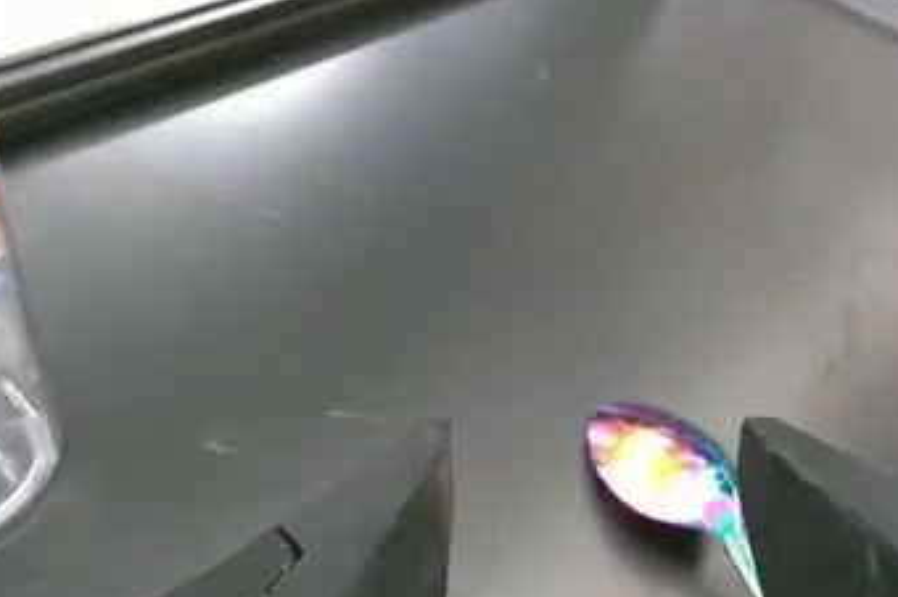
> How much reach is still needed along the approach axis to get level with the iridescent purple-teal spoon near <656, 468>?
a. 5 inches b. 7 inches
a
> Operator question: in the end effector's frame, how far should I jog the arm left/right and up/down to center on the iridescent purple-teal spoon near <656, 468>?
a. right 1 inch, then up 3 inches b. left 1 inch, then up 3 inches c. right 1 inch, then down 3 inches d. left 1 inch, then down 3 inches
c
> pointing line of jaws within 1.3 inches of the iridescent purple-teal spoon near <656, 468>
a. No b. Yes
a
